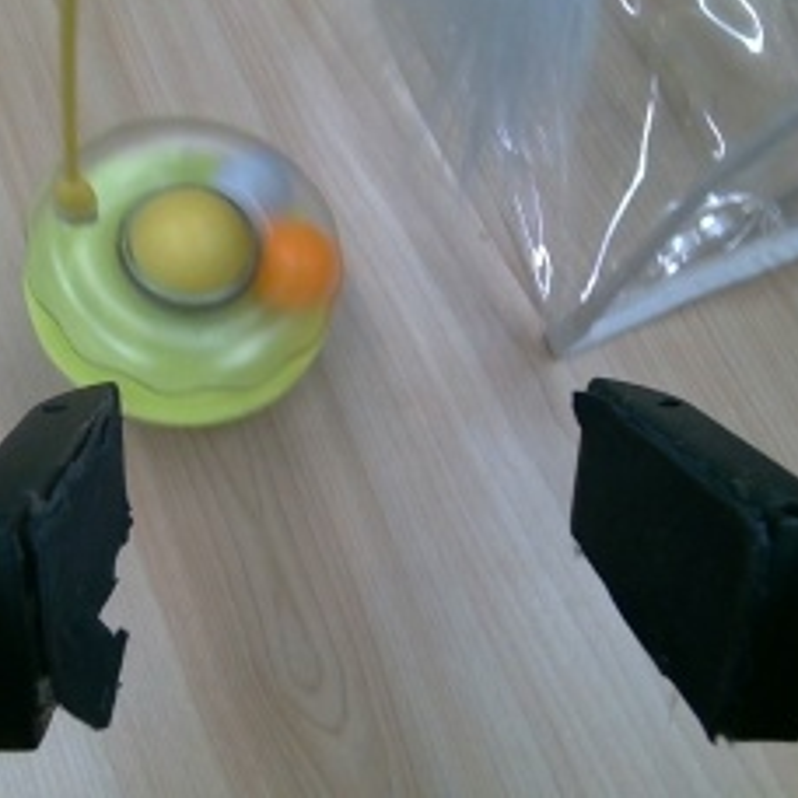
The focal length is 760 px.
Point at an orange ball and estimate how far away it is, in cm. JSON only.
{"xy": [299, 278], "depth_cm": 20.3}
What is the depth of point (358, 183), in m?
0.274
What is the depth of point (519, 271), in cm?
27.2
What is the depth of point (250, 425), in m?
0.246
